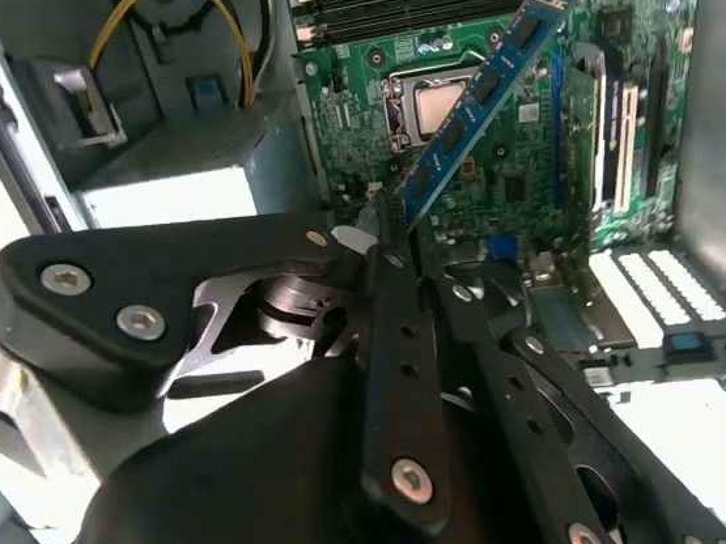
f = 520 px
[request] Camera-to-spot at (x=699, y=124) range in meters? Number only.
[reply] 0.328
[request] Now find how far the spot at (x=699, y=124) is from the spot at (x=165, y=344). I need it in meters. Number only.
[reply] 0.366
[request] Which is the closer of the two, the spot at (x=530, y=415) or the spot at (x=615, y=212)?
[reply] spot at (x=530, y=415)
